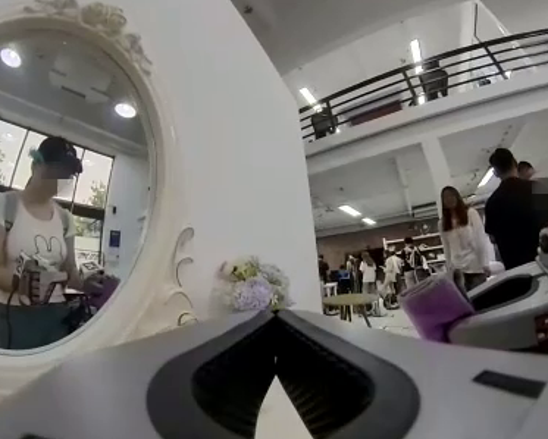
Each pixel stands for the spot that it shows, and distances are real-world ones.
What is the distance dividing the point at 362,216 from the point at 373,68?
140.41 inches

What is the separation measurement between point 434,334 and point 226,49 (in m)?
1.009

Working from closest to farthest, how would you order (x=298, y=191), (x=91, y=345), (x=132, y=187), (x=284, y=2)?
(x=91, y=345) < (x=132, y=187) < (x=298, y=191) < (x=284, y=2)

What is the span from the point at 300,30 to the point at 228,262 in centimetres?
484.5

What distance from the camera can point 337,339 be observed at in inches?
3.05

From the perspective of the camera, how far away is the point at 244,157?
0.699m

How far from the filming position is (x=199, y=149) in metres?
0.531

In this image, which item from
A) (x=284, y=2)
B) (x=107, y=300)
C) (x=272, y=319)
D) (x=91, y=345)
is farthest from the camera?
(x=284, y=2)

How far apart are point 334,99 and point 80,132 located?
3821mm

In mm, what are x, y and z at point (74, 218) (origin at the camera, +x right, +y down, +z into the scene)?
(-340, 5, 304)

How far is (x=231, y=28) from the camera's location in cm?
77.9

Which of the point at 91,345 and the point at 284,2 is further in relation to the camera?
the point at 284,2

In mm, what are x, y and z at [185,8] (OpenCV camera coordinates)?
(-311, -725, 540)

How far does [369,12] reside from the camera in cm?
284.1

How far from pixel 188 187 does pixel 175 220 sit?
9.7 cm

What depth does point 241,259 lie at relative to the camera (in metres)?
0.568

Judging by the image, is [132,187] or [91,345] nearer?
[91,345]

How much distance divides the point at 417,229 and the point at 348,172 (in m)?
3.598

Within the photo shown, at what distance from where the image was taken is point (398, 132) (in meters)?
2.563

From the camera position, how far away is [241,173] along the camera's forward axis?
2.203ft

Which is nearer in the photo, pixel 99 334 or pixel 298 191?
pixel 99 334

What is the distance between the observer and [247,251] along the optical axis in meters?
0.633

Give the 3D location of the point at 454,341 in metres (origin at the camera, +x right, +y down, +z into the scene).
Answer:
(0.150, 0.106, 0.145)
